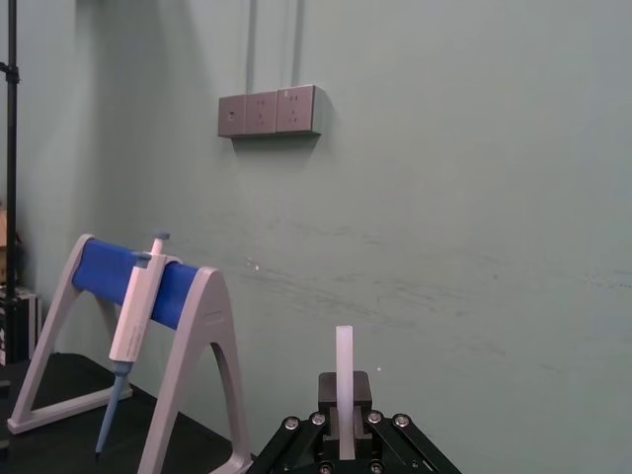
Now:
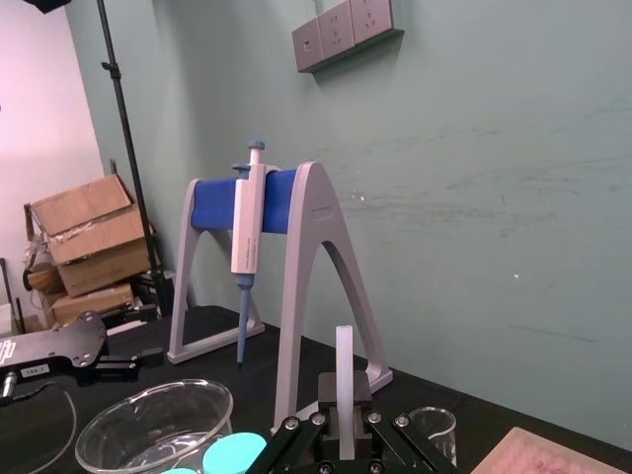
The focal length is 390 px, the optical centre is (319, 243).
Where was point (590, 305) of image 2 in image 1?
[431, 405]
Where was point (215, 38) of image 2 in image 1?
[140, 70]
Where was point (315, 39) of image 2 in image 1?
[240, 113]
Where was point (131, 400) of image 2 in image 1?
out of view
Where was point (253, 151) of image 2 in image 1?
[156, 241]
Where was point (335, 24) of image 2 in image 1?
[261, 107]
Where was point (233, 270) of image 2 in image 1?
[112, 356]
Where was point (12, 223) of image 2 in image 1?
out of view
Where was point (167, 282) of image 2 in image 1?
[22, 305]
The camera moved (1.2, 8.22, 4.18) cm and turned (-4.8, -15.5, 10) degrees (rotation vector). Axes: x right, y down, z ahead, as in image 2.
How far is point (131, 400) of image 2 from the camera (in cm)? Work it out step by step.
In image 1: out of view, so can't triangulate
Estimated depth ≈ 28.2 cm
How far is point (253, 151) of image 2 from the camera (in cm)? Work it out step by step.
In image 1: (156, 241)
Lens distortion: small
Without the rotation = (156, 241) rotated by (4.8, 15.5, -10) degrees = (268, 227)
Shift in y = 227 − 151 = 76 px
Pixels from centre = 227 − 243 = -16 px
Depth = (focal length × move down − pixels from centre × move ahead) / shift = (390 × 8.22 − (-16) × 4.18) / 76 = (3205.8 − (-66.88)) / 76 = 3272.68 / 76 = 43.1 cm
